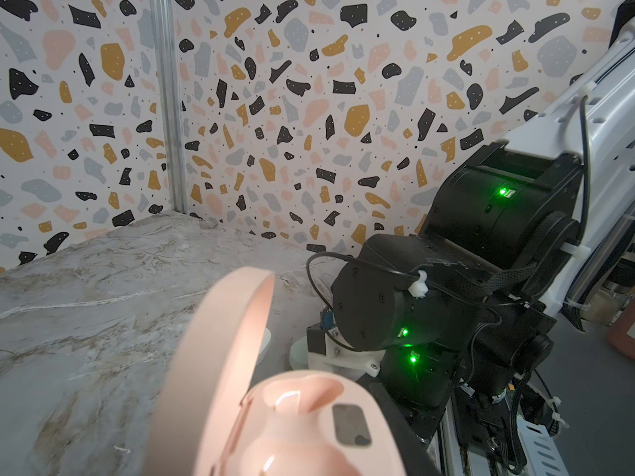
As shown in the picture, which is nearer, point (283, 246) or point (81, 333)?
point (81, 333)

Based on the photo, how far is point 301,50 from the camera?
613 millimetres

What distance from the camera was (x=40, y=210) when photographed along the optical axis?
1.615 ft

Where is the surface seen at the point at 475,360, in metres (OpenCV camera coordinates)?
(0.206, 0.150, 0.347)

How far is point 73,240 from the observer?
21.90 inches

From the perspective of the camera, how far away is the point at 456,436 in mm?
313

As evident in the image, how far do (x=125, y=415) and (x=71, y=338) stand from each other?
15.2 centimetres

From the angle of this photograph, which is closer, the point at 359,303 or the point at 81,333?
the point at 359,303

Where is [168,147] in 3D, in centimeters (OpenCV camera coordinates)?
(-41.6, -23.3, 74.0)

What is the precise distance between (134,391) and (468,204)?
0.388 m

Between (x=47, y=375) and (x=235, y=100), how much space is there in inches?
24.50

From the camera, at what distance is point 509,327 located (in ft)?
1.030

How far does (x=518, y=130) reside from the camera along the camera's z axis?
21.1 cm

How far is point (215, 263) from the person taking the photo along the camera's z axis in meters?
0.555

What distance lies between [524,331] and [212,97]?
77.3 centimetres

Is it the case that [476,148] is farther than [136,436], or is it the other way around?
[476,148]

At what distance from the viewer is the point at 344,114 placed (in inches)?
24.77
